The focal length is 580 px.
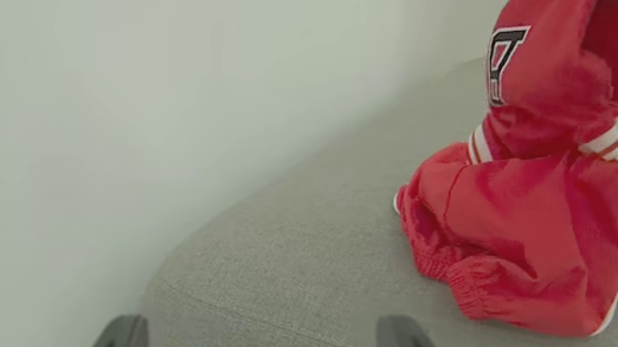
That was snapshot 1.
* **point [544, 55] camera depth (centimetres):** 36
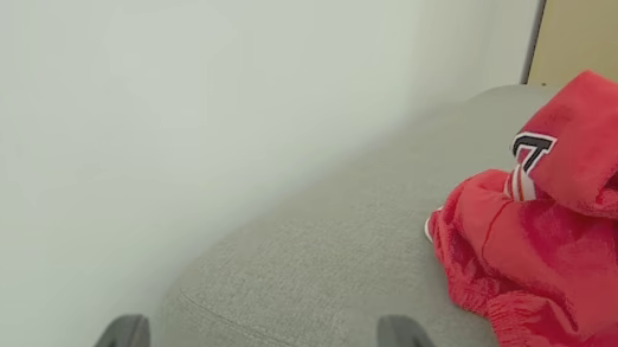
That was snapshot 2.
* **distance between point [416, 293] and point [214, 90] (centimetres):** 33
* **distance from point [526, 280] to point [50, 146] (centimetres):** 37
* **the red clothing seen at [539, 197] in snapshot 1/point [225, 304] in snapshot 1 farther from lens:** point [225, 304] in snapshot 1
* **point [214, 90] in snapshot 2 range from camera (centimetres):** 63
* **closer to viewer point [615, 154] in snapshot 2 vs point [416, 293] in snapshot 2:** point [615, 154] in snapshot 2
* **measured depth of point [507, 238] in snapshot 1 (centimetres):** 36
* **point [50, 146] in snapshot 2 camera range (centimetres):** 47
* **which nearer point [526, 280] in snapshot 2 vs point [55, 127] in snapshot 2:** point [526, 280] in snapshot 2
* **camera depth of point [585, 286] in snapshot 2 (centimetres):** 33
